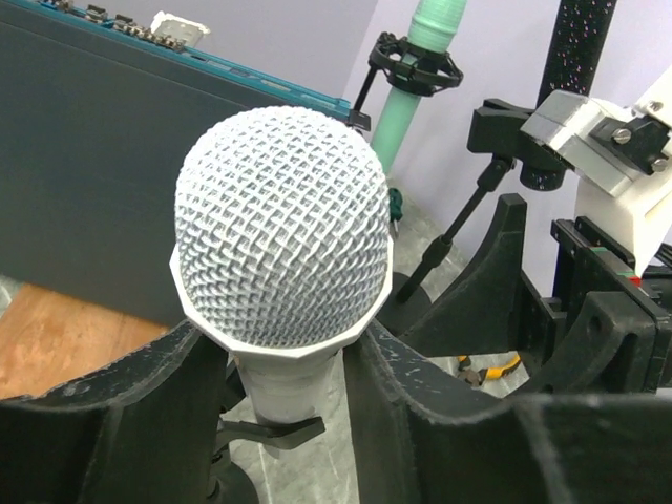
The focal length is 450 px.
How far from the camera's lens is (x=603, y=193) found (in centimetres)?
20.6

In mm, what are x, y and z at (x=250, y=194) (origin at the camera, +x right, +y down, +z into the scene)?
(-16, -11, 83)

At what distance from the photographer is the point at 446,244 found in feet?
1.822

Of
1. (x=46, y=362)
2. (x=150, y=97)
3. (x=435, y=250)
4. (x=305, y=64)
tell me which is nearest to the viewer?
(x=150, y=97)

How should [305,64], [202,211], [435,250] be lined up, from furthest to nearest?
[305,64] → [435,250] → [202,211]

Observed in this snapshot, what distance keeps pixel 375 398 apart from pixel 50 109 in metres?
0.407

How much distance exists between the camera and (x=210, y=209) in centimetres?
8.4

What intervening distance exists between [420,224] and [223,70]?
515 millimetres

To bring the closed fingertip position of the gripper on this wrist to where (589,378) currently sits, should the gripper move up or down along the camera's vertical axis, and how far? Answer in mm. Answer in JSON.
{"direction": "down", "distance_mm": 26}

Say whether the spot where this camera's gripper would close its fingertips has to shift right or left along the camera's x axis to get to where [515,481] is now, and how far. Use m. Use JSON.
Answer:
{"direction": "right", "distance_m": 0.032}

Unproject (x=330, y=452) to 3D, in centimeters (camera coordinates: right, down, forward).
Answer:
(-0.7, 22.2, 50.1)

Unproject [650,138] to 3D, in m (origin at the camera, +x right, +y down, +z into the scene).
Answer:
(0.118, -0.043, 0.177)

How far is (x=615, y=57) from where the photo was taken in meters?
0.577

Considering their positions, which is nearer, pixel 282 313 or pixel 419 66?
pixel 282 313

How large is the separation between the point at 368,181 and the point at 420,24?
0.406 metres

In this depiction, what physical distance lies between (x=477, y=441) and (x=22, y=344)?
0.533 metres

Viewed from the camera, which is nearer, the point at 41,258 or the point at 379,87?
the point at 41,258

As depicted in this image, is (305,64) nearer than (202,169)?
No

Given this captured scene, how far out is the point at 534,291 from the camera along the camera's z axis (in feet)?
0.874

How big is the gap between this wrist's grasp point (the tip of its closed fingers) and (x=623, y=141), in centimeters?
14.1

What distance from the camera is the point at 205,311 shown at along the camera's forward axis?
0.314 feet

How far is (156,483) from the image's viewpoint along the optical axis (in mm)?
78

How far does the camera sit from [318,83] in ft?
2.905

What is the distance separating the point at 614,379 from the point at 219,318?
144 mm

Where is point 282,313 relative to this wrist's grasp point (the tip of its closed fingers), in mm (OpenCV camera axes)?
(6, -6, -57)

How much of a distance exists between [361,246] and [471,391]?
33 millimetres

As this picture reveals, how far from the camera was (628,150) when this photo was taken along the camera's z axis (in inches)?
7.08
